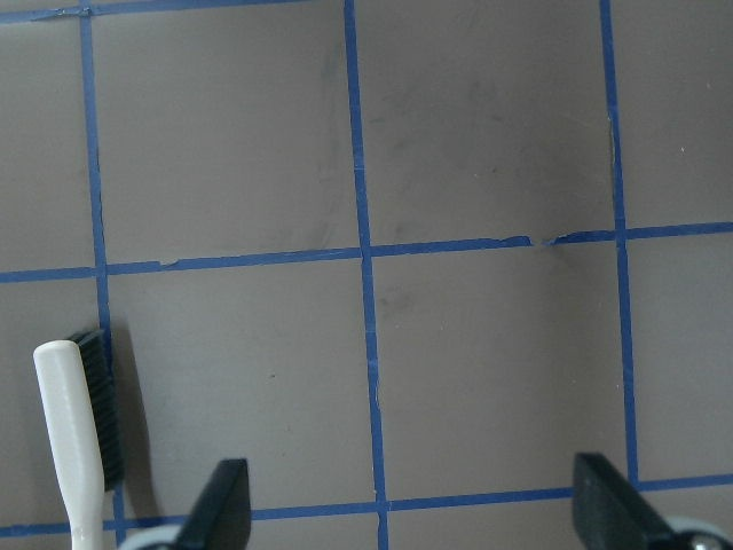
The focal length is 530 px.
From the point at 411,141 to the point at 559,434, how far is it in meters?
0.31

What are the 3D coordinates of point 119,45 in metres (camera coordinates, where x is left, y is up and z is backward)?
(0.232, 0.207, -0.482)

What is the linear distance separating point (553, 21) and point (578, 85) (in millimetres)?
63

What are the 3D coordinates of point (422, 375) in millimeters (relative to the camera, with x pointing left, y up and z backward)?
(-45, -97, -493)

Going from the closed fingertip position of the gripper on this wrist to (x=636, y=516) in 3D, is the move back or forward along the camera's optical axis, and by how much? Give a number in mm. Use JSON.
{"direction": "back", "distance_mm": 47}

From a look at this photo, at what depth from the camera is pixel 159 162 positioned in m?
0.48

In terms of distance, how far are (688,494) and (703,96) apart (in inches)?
14.72

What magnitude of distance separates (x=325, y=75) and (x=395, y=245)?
0.555 ft

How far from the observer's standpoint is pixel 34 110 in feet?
1.58

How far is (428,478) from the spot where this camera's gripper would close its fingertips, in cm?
36.4

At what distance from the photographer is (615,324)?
0.49m

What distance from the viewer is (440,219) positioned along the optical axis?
0.49 metres

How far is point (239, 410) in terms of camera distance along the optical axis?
0.49m

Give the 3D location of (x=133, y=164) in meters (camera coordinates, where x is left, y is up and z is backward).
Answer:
(0.220, 0.098, -0.485)

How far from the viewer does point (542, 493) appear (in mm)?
497

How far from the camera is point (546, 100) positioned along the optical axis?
0.49 metres

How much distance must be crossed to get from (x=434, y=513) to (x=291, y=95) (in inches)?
16.17

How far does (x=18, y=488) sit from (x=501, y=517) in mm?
452

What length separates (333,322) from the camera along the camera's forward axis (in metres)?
0.49

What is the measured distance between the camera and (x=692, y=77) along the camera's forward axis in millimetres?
489

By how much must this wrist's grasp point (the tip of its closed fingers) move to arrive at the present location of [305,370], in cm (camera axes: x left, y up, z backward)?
(7.4, -3.2, -33.2)

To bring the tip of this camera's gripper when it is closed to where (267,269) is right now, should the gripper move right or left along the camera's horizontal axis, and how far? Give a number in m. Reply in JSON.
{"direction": "left", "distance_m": 0.109}
